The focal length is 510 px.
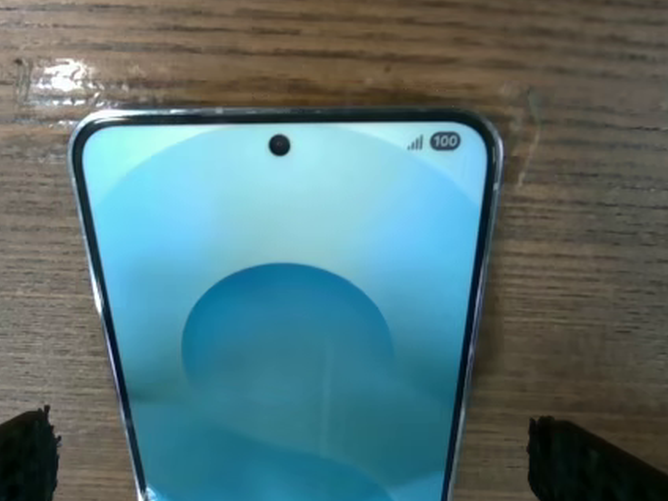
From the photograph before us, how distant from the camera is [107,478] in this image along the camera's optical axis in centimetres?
11.9

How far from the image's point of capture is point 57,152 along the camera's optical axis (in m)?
0.089

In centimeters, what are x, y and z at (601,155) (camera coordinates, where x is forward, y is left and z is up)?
(9.4, -4.8, 1.7)

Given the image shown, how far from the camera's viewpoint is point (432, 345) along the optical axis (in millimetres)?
103

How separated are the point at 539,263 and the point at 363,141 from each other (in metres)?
0.044

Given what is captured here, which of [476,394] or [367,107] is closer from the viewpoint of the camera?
[367,107]

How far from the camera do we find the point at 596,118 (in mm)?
92

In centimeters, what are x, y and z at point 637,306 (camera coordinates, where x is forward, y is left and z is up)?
(10.7, -6.1, -1.1)

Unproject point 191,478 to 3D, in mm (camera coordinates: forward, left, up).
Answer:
(113, 33, -52)

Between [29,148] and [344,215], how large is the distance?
0.058 m

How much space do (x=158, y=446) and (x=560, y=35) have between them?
0.112m

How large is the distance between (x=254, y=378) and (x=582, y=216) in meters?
0.071

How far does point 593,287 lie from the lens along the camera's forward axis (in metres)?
0.104

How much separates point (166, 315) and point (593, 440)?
3.06 inches

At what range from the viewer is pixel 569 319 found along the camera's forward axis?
0.351ft

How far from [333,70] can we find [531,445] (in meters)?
0.091

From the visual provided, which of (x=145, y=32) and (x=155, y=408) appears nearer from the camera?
(x=145, y=32)

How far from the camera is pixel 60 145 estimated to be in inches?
3.51

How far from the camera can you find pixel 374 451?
0.370 ft

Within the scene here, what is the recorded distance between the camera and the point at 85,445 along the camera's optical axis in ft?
0.377
